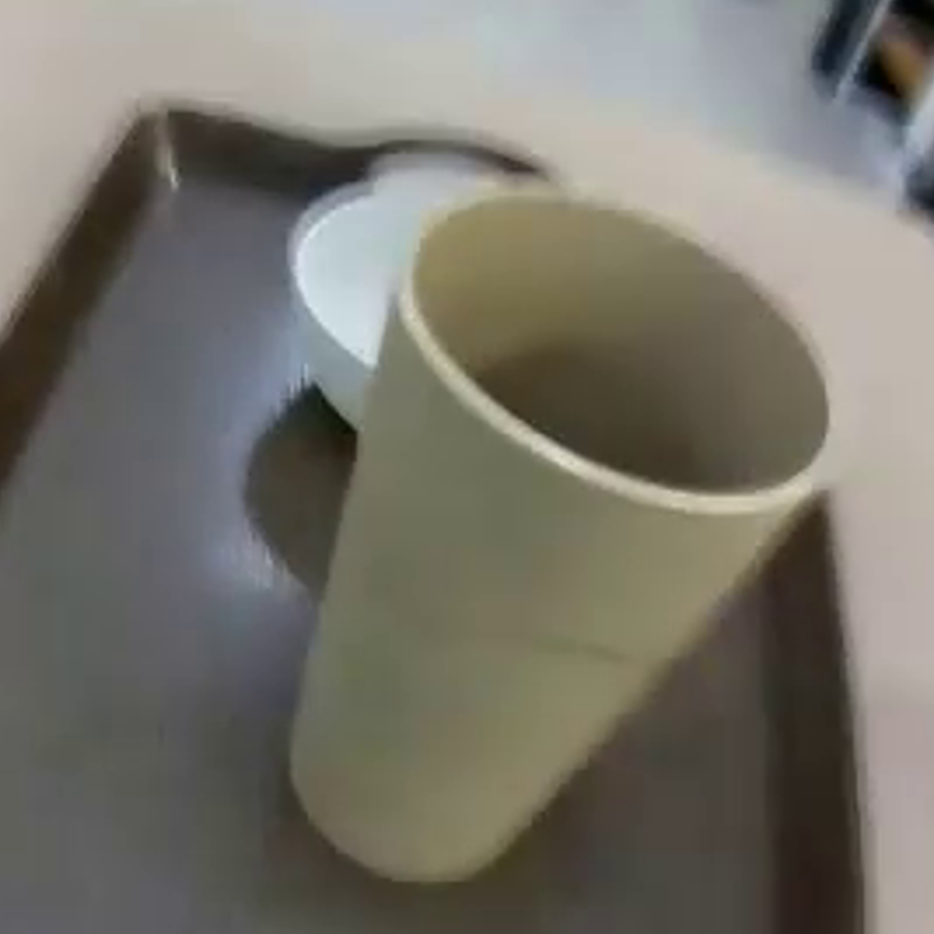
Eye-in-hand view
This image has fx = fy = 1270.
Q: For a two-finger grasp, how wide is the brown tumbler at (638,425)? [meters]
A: 0.072 meters.
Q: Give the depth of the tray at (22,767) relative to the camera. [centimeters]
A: 31.9 centimeters.
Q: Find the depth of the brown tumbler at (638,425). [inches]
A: 10.5 inches.
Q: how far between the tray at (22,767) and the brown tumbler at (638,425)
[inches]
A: 6.8 inches.
